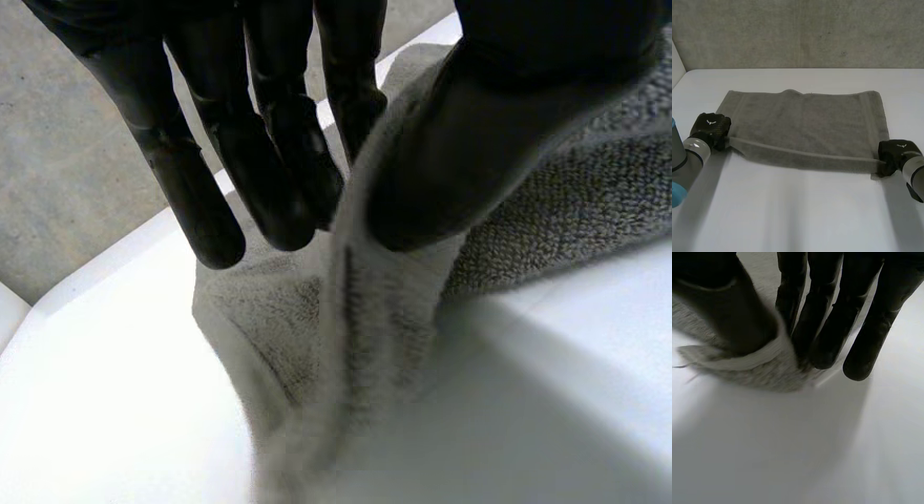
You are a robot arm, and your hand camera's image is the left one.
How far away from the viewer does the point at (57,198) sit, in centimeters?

54.5

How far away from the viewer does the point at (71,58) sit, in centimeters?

50.1

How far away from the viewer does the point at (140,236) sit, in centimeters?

53.6

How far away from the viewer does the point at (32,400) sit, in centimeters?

30.4

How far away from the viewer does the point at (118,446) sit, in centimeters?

20.5

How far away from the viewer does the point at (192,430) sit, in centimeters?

18.8

